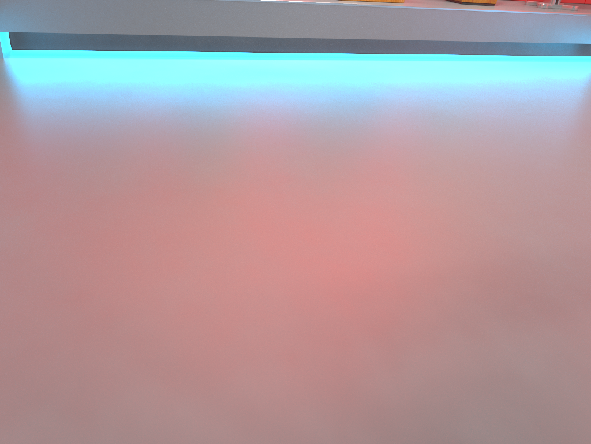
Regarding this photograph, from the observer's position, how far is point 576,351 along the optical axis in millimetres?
678

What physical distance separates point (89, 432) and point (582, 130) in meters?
1.66

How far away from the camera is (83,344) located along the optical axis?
0.63 meters

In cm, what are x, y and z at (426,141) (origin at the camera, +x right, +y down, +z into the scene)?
(37, -23, 143)

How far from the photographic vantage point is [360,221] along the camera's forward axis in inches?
38.3

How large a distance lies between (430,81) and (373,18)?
0.48 metres

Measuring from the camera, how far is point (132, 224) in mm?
903

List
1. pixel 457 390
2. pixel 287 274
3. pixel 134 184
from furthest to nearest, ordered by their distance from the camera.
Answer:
pixel 134 184 > pixel 287 274 > pixel 457 390

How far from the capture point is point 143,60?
7.04ft

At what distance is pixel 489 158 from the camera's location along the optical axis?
1336mm

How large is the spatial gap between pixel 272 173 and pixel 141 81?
3.05 ft

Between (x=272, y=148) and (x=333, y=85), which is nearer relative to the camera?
(x=272, y=148)

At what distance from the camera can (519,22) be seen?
264 centimetres

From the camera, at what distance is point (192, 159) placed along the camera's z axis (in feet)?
3.93

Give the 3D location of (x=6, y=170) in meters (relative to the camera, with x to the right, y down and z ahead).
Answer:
(-0.61, -0.11, 1.07)

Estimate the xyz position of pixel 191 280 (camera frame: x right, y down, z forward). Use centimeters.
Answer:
(-15, 9, 77)

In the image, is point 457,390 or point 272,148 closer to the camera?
point 457,390

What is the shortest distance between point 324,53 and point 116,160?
1.69 m

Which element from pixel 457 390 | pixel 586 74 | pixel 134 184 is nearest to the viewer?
pixel 457 390

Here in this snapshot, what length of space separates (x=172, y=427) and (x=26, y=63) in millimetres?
1876

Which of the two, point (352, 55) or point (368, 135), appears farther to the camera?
point (352, 55)

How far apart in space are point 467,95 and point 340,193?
1143 mm

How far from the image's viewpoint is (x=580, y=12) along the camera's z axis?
284cm
